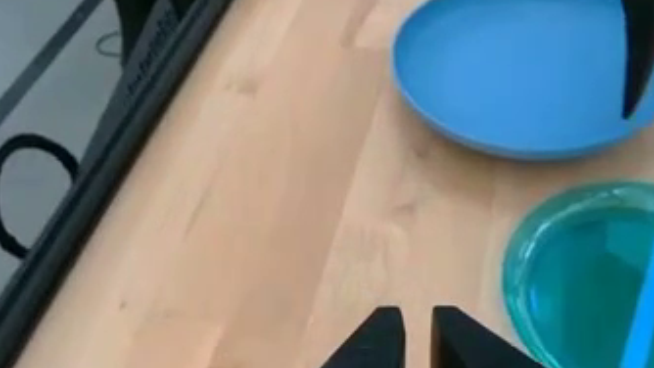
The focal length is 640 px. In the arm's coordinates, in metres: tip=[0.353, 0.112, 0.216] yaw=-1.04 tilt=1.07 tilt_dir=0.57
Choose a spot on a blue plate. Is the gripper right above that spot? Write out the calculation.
Blue plate: pixel (531, 63)
Going straight down, the gripper lands: below the picture
Error right in the picture ≈ 0.104 m
Error up in the picture ≈ 0.360 m
Picture right, in the arm's axes = (cos(yaw), sin(yaw)) = (cos(-1.04), sin(-1.04)) = (0.506, -0.862)
Picture up, in the arm's axes = (-sin(yaw), cos(yaw)) = (0.862, 0.506)
Move = error right * picture right + error up * picture up = 0.104 * (0.506, -0.862) + 0.360 * (0.862, 0.506) = (0.363, 0.093) m
Target = tip + move = (0.353, 0.112) + (0.363, 0.093) = (0.716, 0.205) m
Distance to move = sqrt(0.363^2 + 0.093^2) = 0.375 m
Lined up (within 0.02 m)? 0.375 >= 0.02, so no
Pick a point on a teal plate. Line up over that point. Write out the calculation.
Teal plate: pixel (649, 300)
Going straight down, the gripper lands: below the picture
Error right in the picture ≈ 0.137 m
Error up in the picture ≈ 0.152 m
Picture right, in the arm's axes = (cos(yaw), sin(yaw)) = (cos(-1.04), sin(-1.04)) = (0.506, -0.862)
Picture up, in the arm's axes = (-sin(yaw), cos(yaw)) = (0.862, 0.506)
Move = error right * picture right + error up * picture up = 0.137 * (0.506, -0.862) + 0.152 * (0.862, 0.506) = (0.200, -0.041) m
Target = tip + move = (0.353, 0.112) + (0.200, -0.041) = (0.553, 0.071) m
Distance to move = sqrt(0.200^2 + (-0.041)^2) = 0.204 m
Lined up already (within 0.02 m)? 0.204 >= 0.02, so no
